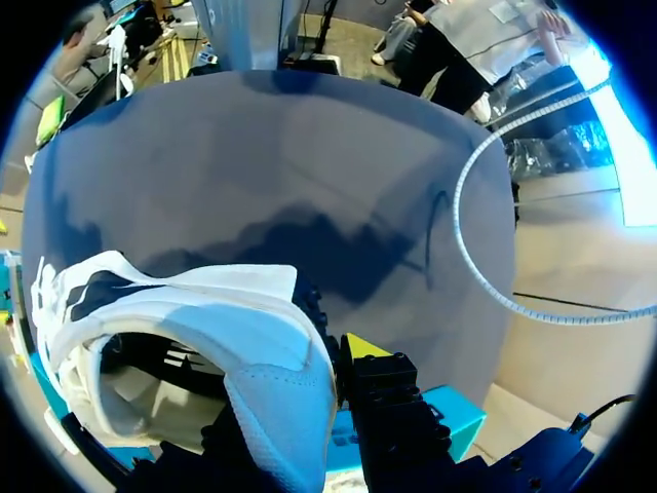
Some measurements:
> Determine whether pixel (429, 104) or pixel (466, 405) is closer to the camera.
Pixel (466, 405)
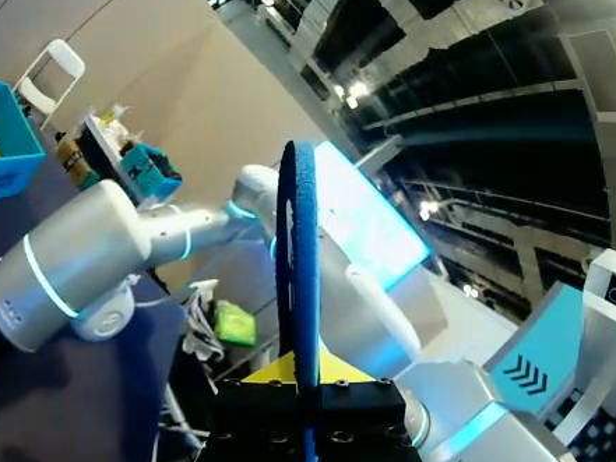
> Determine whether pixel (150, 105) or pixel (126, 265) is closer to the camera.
Pixel (126, 265)
